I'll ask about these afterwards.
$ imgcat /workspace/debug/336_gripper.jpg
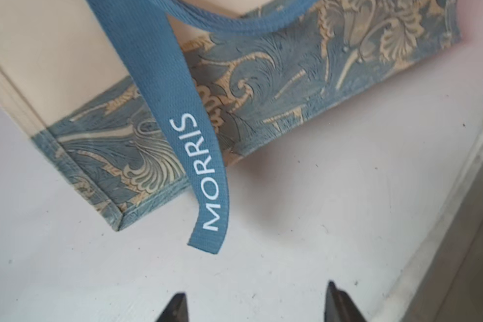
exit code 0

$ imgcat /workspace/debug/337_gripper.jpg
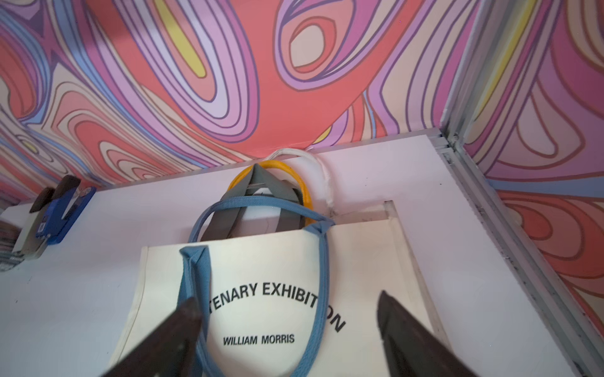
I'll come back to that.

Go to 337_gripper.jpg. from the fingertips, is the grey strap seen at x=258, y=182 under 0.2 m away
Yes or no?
no

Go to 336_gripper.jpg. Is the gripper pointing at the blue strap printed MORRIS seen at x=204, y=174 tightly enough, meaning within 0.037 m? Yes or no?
no

